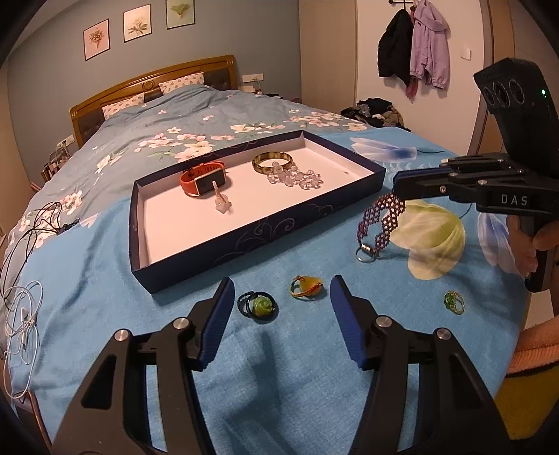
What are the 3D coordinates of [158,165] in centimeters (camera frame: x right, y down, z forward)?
(-30.9, -15.0, 46.2)

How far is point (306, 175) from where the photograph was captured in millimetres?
293

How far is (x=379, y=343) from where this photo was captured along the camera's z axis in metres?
0.07

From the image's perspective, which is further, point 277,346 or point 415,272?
point 415,272

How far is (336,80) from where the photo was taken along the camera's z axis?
182.2 cm

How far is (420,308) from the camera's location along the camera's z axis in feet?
0.46

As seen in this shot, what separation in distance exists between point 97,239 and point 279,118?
907 mm

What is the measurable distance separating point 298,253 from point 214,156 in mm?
211

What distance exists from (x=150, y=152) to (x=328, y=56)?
216.2 centimetres

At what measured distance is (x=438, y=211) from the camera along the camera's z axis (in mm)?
228

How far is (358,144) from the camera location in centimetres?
38.8

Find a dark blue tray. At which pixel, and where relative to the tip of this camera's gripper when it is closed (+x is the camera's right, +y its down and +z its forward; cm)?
(224,242), offset (-4.7, -2.2, 4.1)

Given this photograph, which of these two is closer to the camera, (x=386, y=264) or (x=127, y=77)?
(x=386, y=264)

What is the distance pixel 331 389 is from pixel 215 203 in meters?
0.23

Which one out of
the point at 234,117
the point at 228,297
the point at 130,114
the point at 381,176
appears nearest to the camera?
the point at 228,297

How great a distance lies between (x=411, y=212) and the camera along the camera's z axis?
229 mm

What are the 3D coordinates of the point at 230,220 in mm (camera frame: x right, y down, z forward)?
(-55, -6, 229)

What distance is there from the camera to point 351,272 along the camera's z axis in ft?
0.57

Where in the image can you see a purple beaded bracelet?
(381, 219)

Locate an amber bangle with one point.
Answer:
(273, 162)

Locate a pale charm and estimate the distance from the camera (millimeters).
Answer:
[223,205], 241 millimeters

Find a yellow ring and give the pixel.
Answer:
(307,285)

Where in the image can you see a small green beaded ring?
(454, 302)
